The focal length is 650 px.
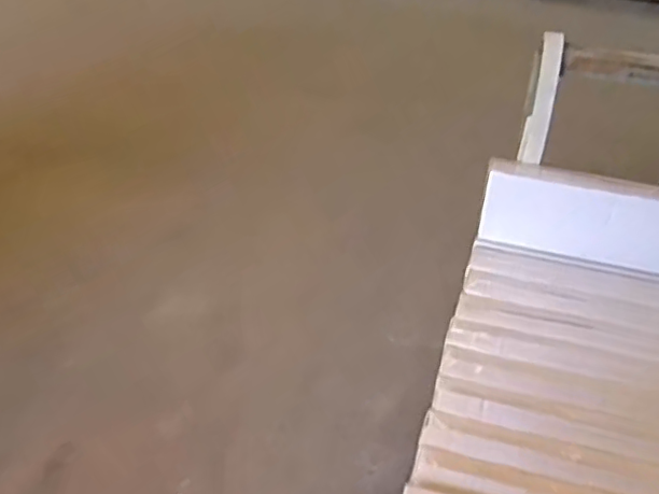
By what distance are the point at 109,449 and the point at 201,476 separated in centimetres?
24.2

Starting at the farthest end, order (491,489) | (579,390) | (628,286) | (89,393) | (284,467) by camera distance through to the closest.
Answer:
(89,393), (284,467), (628,286), (579,390), (491,489)

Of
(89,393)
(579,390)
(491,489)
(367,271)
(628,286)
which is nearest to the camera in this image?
(491,489)

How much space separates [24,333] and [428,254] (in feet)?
3.788

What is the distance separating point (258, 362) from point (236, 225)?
504 millimetres

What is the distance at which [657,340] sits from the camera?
44.97 inches

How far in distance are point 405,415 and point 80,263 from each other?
1.116 meters

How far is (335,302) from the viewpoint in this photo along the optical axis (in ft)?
6.091

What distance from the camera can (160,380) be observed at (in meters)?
1.686

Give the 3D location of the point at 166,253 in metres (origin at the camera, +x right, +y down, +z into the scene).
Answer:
(-0.494, 0.020, 2.030)

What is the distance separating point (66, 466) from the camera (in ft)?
5.140

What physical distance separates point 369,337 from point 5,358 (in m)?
0.974

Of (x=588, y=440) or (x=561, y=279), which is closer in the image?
(x=588, y=440)

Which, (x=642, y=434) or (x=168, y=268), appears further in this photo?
(x=168, y=268)

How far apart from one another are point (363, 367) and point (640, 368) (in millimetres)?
800

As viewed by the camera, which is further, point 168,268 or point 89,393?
point 168,268

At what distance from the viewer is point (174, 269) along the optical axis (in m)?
1.956

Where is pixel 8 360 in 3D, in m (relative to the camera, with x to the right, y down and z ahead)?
(-0.853, 0.302, 1.802)

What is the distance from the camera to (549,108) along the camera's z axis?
122.3 centimetres

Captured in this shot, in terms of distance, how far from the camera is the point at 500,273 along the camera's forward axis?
1.277 metres

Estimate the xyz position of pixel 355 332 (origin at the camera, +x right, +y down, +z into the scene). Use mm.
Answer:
(75, 238, 1819)

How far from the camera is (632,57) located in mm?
1182

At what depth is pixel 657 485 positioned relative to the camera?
934mm
